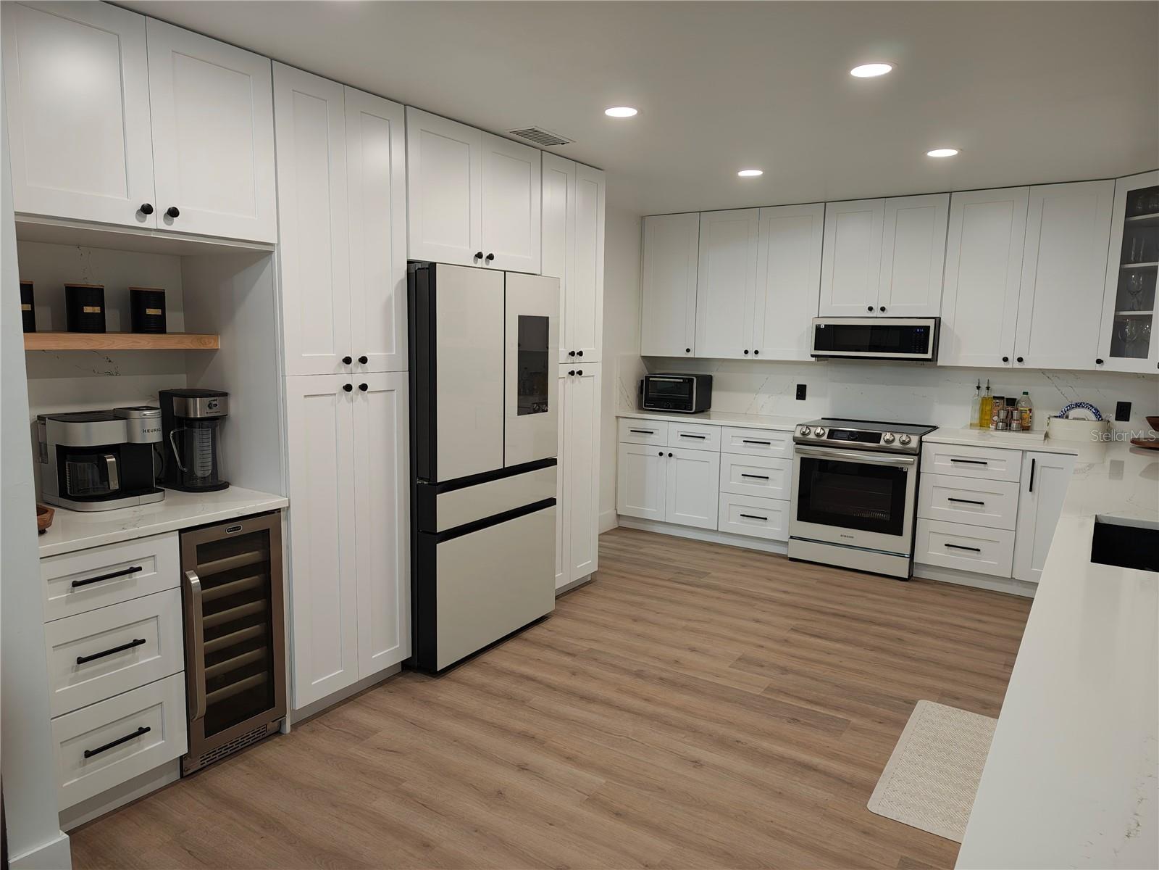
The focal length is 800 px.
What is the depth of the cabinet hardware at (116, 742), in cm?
244.9
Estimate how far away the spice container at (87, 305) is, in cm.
274.6
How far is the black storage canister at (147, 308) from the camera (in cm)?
283.5
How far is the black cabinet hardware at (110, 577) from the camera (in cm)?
238.3
